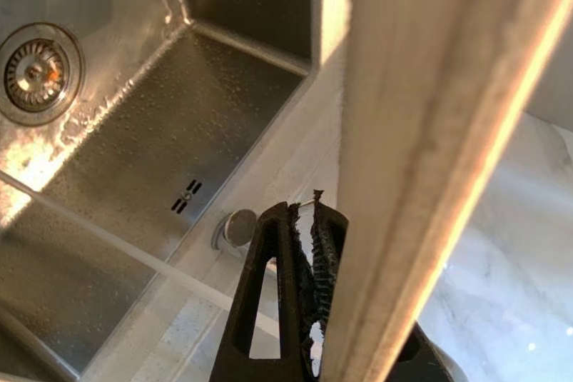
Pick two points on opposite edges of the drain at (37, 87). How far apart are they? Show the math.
Physical size ≈ 11.1 cm
Edges: (37, 23), (37, 125)
Size in pixels = 125 − 23 = 102 px
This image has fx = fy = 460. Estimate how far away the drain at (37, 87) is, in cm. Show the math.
Distance = focal length × physical size / size in pixels = 460 × 11.1 / 102 = 50.1 cm
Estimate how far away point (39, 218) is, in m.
0.564
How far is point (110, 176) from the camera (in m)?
0.584
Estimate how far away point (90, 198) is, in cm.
57.2
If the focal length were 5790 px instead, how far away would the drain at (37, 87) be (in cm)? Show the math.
Distance = focal length × physical size / size in pixels = 5790 × 11.1 / 102 = 630.1 cm
